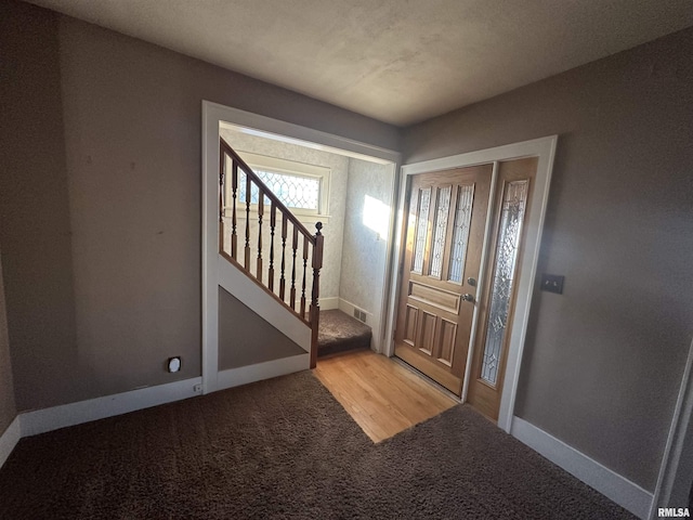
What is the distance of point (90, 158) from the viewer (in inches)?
63.1

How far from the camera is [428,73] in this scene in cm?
177

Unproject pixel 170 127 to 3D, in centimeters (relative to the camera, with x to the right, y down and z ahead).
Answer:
(-119, -89, 179)

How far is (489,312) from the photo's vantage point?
2113mm

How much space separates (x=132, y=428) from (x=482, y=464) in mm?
2253

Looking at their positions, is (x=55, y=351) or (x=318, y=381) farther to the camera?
(x=318, y=381)

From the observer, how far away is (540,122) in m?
1.77

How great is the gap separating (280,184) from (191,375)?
235 centimetres

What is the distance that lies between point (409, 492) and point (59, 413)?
2196 mm

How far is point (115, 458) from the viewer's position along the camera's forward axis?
1510mm

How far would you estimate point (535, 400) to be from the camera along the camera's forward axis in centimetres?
179

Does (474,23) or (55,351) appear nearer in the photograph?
(474,23)

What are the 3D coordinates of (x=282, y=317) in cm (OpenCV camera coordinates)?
(-58, 53, 241)

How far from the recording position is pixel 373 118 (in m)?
2.60

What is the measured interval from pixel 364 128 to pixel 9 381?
3.07 metres

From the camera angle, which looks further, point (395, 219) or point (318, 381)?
point (395, 219)

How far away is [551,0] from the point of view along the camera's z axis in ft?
3.77

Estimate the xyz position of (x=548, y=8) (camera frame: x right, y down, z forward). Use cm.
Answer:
(91, -113, 119)

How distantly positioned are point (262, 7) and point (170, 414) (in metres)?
2.55

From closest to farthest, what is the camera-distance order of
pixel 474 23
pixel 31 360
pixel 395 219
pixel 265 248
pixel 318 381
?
1. pixel 474 23
2. pixel 31 360
3. pixel 318 381
4. pixel 395 219
5. pixel 265 248

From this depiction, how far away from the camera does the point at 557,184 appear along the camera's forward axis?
66.7 inches

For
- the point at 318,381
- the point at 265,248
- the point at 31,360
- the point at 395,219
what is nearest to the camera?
the point at 31,360

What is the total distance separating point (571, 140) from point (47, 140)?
3.09 metres
